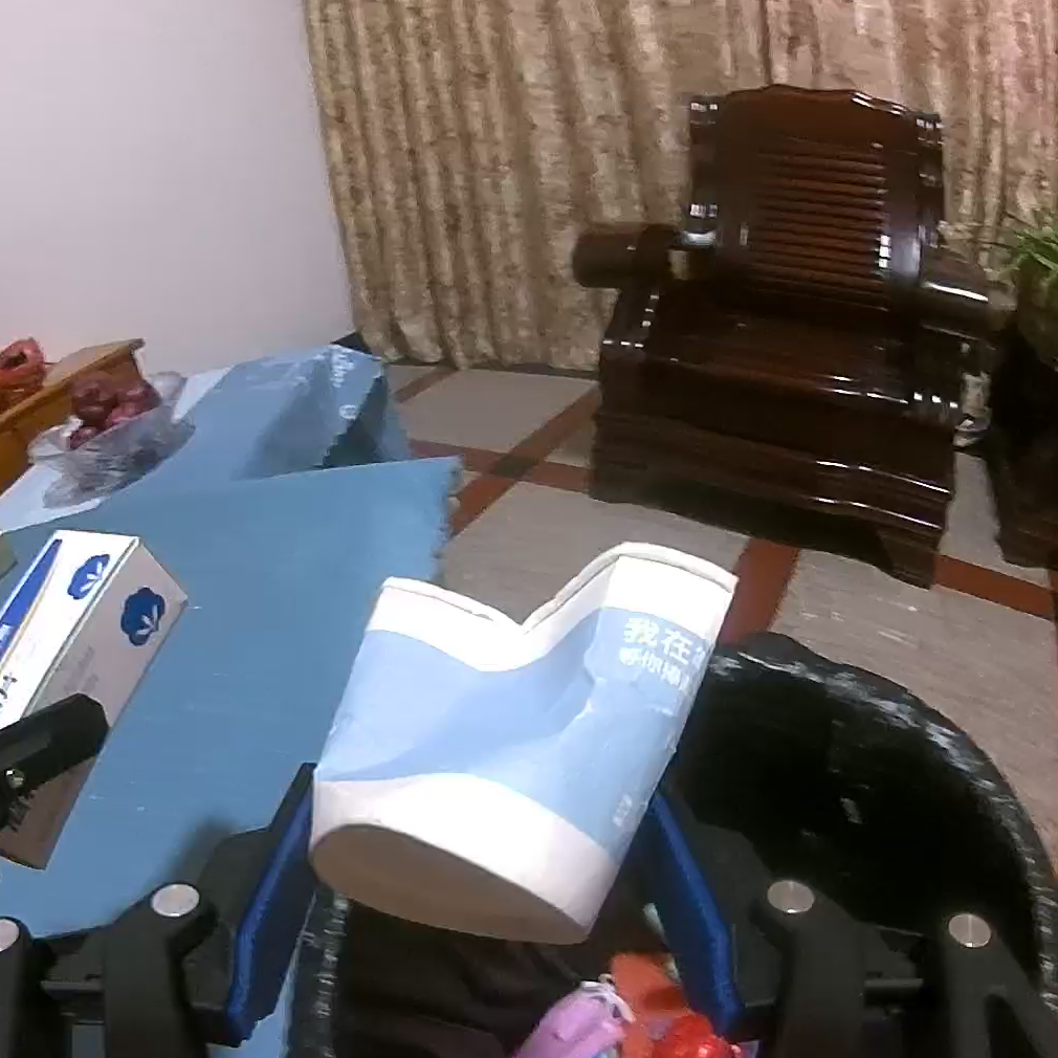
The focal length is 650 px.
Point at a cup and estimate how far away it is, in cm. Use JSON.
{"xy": [524, 734], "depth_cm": 9.5}
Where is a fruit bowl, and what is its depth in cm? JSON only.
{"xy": [114, 416], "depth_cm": 75.6}
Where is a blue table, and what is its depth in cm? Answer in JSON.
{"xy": [270, 561], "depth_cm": 53.1}
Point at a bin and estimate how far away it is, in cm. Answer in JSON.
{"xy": [954, 793], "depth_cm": 24.0}
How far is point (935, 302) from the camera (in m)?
0.772
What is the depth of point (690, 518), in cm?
135.7
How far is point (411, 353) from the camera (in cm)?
252.2
